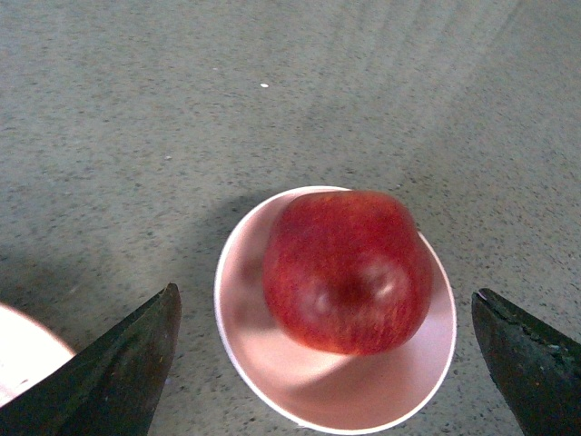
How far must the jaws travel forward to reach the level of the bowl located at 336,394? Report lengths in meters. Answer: The bowl located at 336,394 is 0.033 m ahead.
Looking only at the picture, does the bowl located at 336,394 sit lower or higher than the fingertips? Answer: The bowl located at 336,394 is lower in the picture.
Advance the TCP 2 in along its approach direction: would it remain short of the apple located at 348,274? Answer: No.
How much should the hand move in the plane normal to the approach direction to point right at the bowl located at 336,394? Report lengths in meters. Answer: Move 0.014 m right and 0.091 m down.
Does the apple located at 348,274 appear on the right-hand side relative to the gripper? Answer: Yes.
